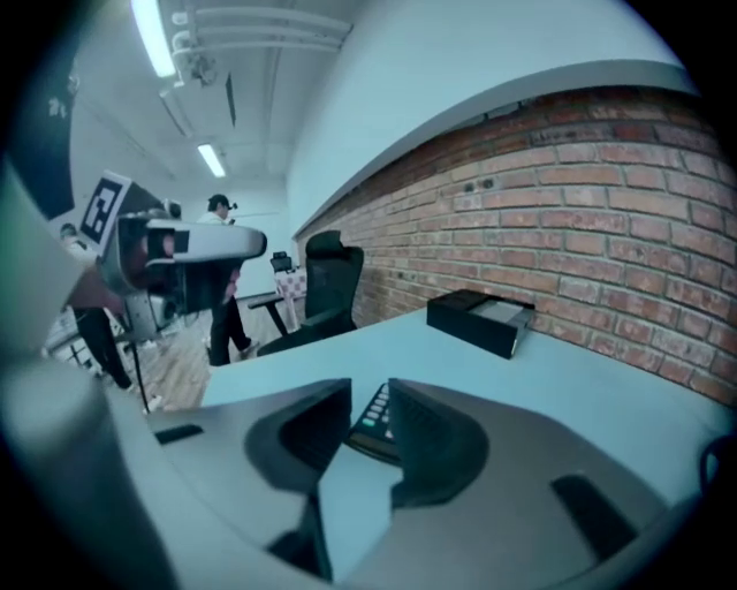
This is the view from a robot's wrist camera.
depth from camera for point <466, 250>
21.2 inches.
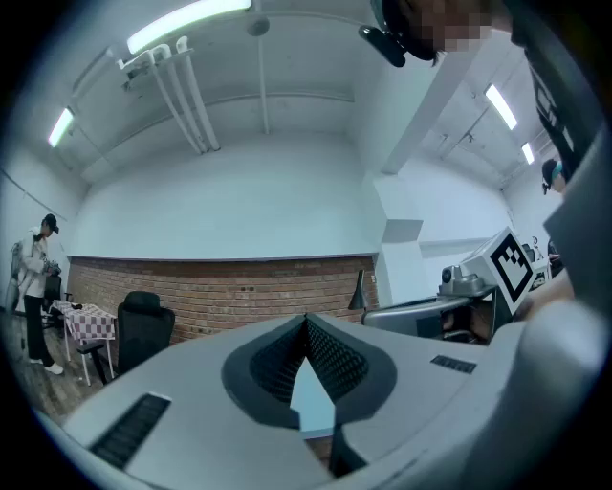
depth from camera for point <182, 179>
46.8 inches.
